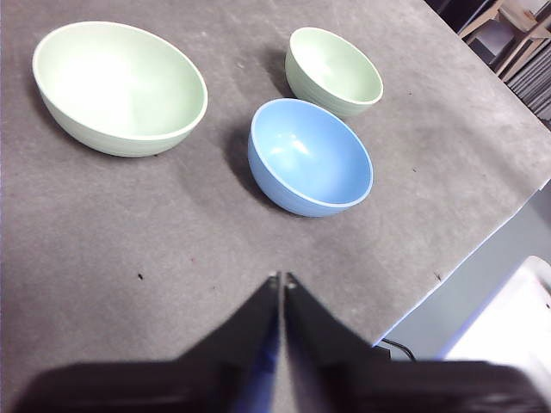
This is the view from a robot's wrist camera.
sideways move needed to align with the blue bowl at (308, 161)?

Approximately 0.030 meters to the right.

What is the depth value of the blue bowl?

Somewhere near 0.445 meters.

